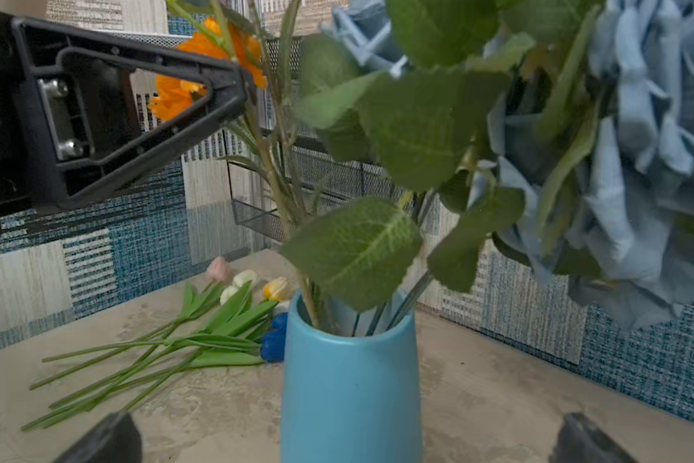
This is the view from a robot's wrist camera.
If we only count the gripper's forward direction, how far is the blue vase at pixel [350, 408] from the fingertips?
Approximately 0.085m

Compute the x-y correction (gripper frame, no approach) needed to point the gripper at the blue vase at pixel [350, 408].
0.004m to the right, 0.096m down

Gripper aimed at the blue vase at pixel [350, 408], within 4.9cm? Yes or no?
No

